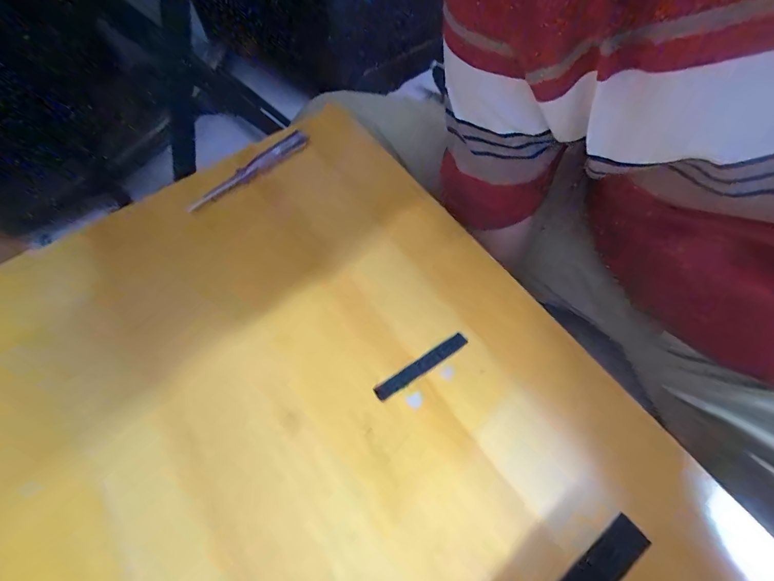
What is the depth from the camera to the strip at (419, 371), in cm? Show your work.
Edge pixels: (376, 396), (465, 337)
Physical size parallel to the image plane ≈ 7.3 cm
Apparent size = sqrt((465 - 376)^2 + (396 - 337)^2) = 107 px
Focal length ≈ 380 px
Depth = focal length * physical size / apparent size = 380 * 7.3 / 107 = 25.9 cm
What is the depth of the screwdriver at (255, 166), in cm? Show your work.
Edge pixels: (188, 211), (306, 134)
Physical size parallel to the image plane ≈ 12.6 cm
Apparent size = sqrt((306 - 188)^2 + (211 - 134)^2) = 141 px
Depth = focal length * physical size / apparent size = 380 * 12.6 / 141 = 34.0 cm
